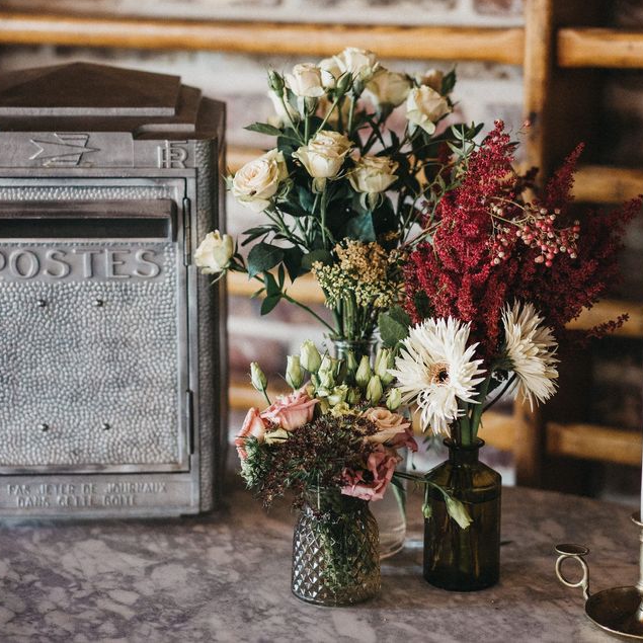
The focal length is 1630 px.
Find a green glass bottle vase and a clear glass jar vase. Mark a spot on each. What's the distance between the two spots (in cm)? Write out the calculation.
Green glass bottle vase: at (473, 541), depth ≈ 135.3 cm
Clear glass jar vase: at (393, 496), depth ≈ 146.3 cm
Gap in the image plane ≈ 6.7 cm
Depth gap = 146.3 - 135.3 = 11.0 cm
Total distance = sqrt(gap in the image plane^2 + depth gap^2) = sqrt(6.7^2 + 11.0^2) = 12.9 cm
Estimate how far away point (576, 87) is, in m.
1.630
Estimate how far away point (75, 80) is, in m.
1.495
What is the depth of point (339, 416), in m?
1.304
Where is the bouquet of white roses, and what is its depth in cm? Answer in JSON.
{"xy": [341, 183], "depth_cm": 139.9}
